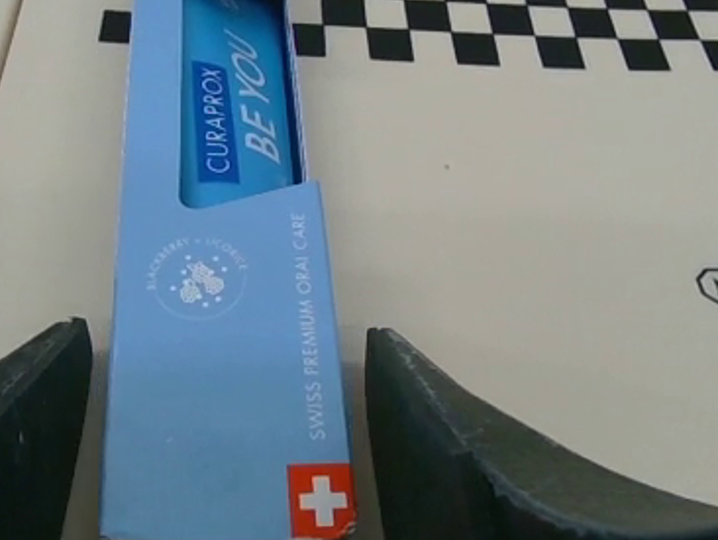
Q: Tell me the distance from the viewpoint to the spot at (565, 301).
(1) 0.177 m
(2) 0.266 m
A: 1
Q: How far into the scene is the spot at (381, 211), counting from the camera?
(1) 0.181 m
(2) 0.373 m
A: 1
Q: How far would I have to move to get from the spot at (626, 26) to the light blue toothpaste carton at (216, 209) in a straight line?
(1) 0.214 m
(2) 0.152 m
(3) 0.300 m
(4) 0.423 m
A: 2
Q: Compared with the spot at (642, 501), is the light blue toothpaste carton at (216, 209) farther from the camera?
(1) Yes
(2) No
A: 1
